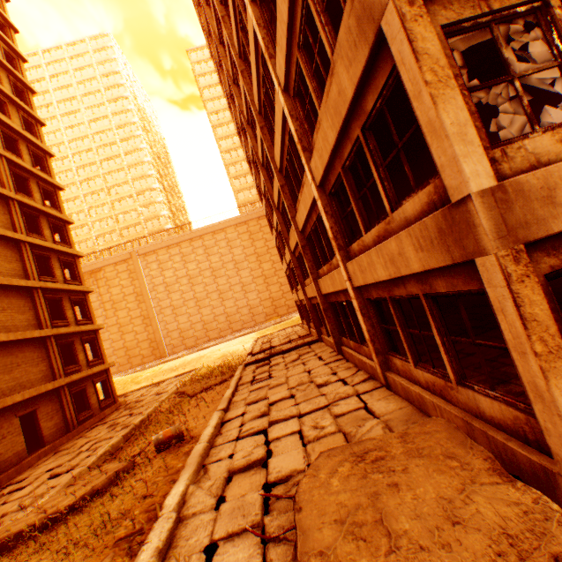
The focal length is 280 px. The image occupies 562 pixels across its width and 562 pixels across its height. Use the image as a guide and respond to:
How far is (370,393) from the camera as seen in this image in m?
7.43

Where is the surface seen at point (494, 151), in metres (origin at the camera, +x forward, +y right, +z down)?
(3.10, 2.34, -1.42)

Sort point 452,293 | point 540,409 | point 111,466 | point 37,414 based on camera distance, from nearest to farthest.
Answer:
1. point 540,409
2. point 452,293
3. point 111,466
4. point 37,414

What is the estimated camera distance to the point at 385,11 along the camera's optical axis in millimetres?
3232

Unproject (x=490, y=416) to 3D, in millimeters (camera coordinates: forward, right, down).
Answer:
(3982, 2963, 1920)

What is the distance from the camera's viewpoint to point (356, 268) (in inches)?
276

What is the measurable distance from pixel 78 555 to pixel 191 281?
4480cm

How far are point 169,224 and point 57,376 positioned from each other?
44948mm

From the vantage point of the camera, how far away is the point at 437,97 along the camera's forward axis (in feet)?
9.84

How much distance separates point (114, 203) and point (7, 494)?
57820 millimetres

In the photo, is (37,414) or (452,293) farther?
(37,414)

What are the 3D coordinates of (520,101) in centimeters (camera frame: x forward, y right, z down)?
(326, 277, -207)

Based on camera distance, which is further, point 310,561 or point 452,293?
point 452,293

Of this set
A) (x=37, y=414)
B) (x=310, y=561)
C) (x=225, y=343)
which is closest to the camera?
(x=310, y=561)

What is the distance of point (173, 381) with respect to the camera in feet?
81.4

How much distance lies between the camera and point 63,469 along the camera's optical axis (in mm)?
11042

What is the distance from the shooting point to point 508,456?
3676mm

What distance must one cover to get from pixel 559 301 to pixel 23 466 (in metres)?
22.3

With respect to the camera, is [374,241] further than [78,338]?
No

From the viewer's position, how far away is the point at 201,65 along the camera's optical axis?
61073 millimetres

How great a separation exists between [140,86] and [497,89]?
306 feet

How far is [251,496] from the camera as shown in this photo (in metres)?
4.80

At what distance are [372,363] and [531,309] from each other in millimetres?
6156
